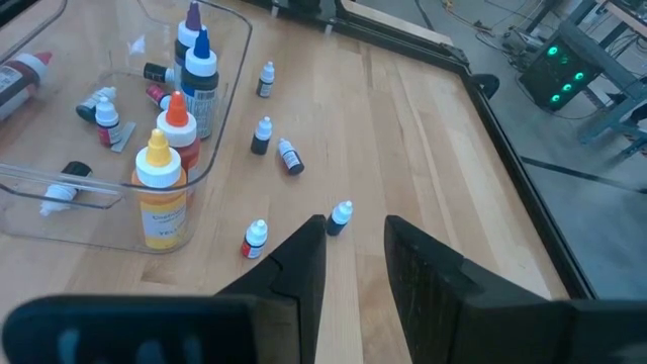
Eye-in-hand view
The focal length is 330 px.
In image terms, to be aligned with the gripper, the small dark bottle @ <288, 153> must travel to the right.
The translation of the tiny bottle @ <264, 129> that puts it where the small dark bottle @ <288, 153> is, in camera coordinates, is 0.025 metres to the right, 0.024 metres down and 0.014 metres forward.
